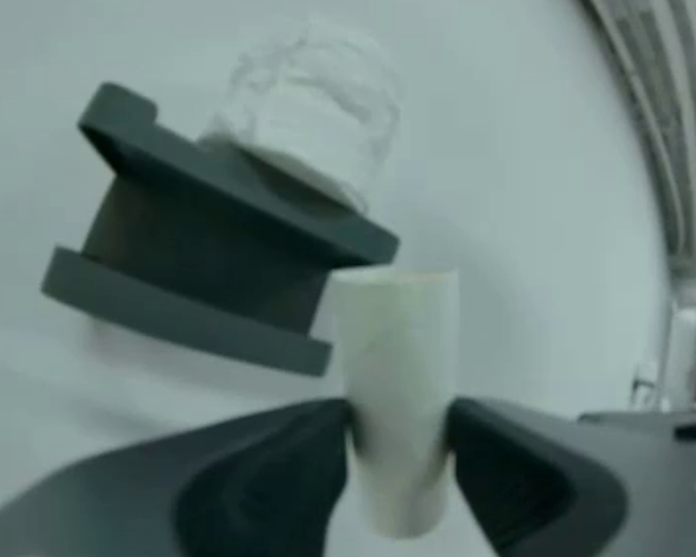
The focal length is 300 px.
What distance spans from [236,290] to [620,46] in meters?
1.891

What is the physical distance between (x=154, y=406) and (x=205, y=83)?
228 mm

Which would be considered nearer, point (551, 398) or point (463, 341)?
point (463, 341)

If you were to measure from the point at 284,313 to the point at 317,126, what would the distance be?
141mm

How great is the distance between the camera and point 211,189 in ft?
0.389

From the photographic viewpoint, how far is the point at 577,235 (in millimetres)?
493

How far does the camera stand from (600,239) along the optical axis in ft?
1.918

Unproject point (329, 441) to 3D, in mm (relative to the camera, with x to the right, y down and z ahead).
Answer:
(-7, 48, 84)

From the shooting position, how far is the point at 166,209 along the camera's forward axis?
18.3cm

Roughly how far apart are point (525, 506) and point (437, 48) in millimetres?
425

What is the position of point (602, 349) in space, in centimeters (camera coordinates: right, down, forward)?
(66.2, 20.5, 60.6)

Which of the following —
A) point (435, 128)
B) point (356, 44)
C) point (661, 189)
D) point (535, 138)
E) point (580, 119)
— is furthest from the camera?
point (661, 189)

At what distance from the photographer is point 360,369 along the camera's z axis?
0.301 feet

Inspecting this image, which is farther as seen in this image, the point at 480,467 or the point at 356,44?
the point at 356,44

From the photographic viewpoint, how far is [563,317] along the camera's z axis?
458 millimetres

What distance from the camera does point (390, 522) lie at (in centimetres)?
9.7

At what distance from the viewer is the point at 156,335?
4.70 inches

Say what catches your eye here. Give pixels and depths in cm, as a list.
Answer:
- holder (209, 245): 19.8 cm
- tube (400, 402): 8.8 cm
